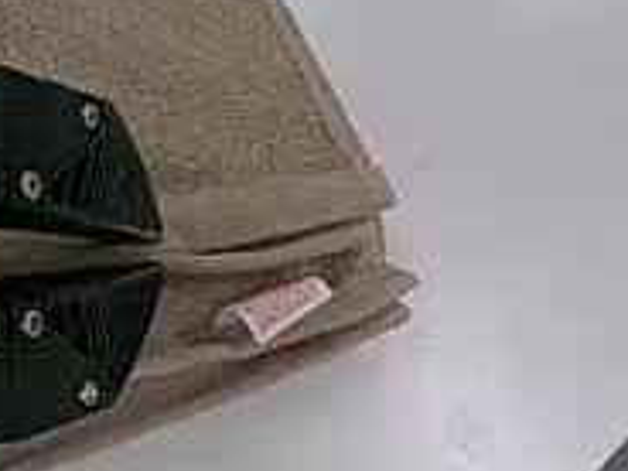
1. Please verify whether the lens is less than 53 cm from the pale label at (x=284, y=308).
yes
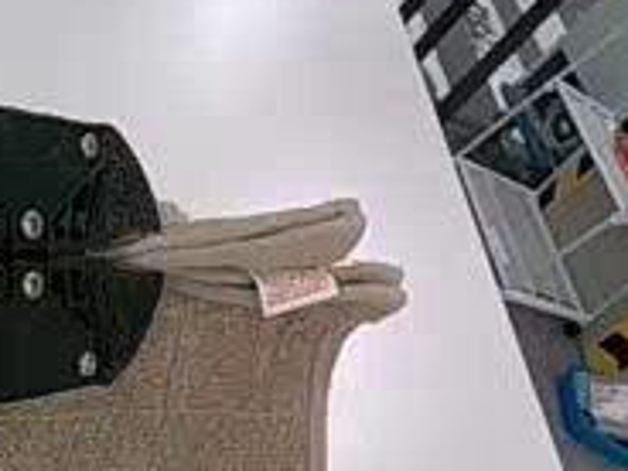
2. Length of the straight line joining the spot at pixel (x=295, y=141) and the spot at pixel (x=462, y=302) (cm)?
Roughly 16.3 cm.
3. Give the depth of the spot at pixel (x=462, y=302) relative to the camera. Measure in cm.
The depth is 51.9 cm.
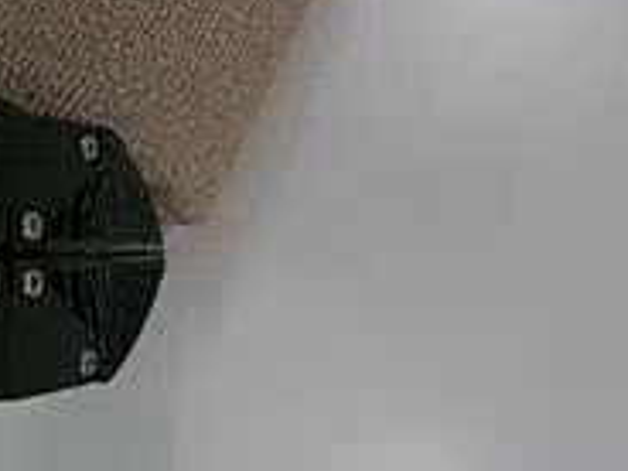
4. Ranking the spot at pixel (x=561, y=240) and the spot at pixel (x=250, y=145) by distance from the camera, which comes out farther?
I'd go with the spot at pixel (x=561, y=240).
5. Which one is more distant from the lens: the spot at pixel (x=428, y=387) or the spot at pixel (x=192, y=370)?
I'd go with the spot at pixel (x=428, y=387).
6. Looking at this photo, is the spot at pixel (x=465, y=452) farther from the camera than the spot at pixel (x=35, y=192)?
yes
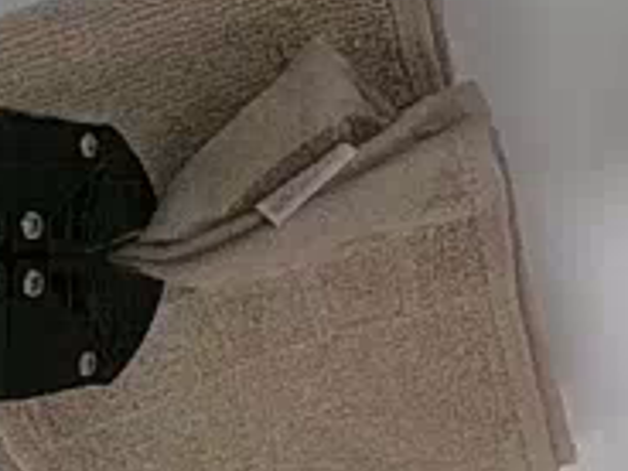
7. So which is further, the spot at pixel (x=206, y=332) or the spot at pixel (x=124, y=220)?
I think the spot at pixel (x=206, y=332).
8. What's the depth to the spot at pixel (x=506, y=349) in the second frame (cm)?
I'd say 51.3 cm.
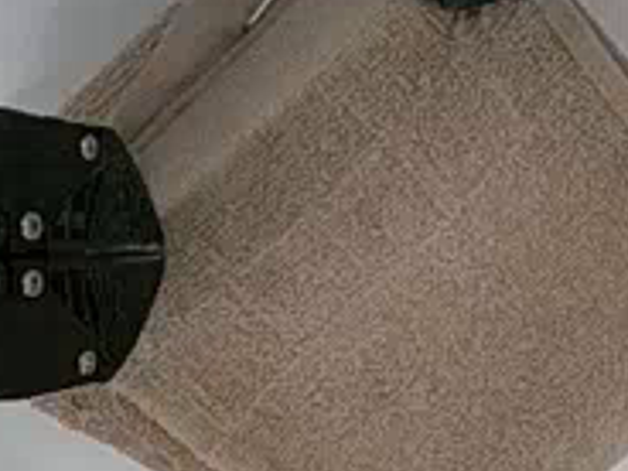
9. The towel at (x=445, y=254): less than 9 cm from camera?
no
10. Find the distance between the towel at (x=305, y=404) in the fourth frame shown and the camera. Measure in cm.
Depth: 24.4 cm.
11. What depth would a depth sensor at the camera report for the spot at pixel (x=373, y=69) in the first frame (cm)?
Estimated at 30.9 cm.
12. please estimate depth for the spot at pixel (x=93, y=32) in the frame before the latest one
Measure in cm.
I'd estimate 21.0 cm.
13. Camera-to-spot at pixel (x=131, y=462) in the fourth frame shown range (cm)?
Close to 24.8 cm.
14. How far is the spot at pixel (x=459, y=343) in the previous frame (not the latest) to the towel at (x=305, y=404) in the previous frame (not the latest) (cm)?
That's roughly 5.4 cm.
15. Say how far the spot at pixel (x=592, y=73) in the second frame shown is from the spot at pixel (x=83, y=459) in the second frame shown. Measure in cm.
Around 260.9 cm.
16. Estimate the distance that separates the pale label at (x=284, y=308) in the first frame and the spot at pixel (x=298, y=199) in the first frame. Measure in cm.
My estimate is 4.1 cm.
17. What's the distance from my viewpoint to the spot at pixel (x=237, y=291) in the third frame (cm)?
It's 25.0 cm away.
